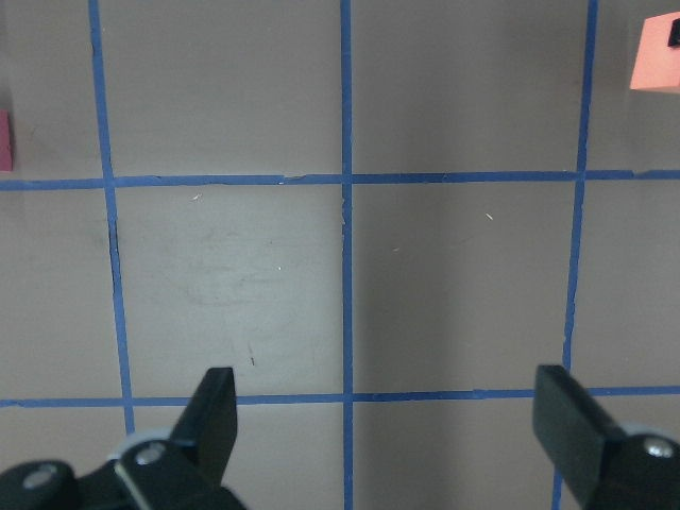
depth to the surface at 17,116 ... 48.0 cm
farther from viewpoint the surface at 557,322 vs the surface at 5,483 ... The surface at 557,322
the surface at 334,183 depth from viewpoint ... 50.0 cm
estimated depth of the surface at 595,85 ... 49.5 cm
the surface at 202,274 z distance from camera ... 50.8 cm
the surface at 140,340 camera range ... 51.6 cm
true distance the surface at 140,340 to the surface at 334,183 ... 26.0 cm
